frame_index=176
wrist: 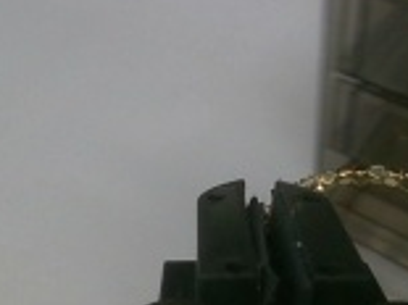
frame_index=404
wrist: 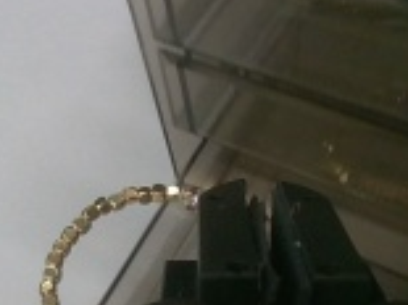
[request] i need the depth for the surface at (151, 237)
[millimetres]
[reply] 192 millimeters
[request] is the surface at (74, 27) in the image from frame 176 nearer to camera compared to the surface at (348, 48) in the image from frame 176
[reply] no
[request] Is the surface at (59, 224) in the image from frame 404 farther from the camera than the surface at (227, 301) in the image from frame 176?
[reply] yes
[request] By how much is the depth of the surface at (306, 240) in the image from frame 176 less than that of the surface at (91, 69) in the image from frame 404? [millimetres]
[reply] 160 millimeters
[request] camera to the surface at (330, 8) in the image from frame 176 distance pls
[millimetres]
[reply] 151 millimeters
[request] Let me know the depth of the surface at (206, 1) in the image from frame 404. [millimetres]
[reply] 122 millimeters
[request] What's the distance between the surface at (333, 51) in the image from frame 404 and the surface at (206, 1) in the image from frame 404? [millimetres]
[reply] 28 millimeters
